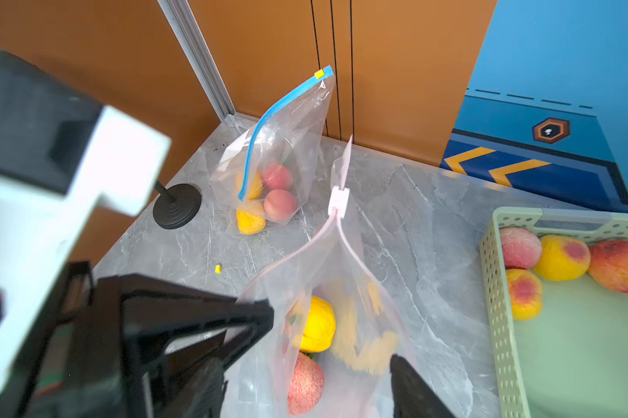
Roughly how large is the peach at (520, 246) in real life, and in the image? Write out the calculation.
Actual size: about 5.6 cm
Opposite edges: (520, 227), (520, 268)
Size in pixels = 268 - 227 = 41 px
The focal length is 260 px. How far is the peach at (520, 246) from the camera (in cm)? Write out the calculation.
Distance from the camera = focal length * actual size / size in pixels = 260 * 5.6 / 41 = 35.5 cm
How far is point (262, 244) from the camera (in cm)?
52.8
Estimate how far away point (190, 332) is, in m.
0.115
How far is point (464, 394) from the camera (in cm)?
35.5
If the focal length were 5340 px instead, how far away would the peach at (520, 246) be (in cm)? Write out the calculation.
Distance from the camera = focal length * actual size / size in pixels = 5340 * 5.6 / 41 = 729.4 cm
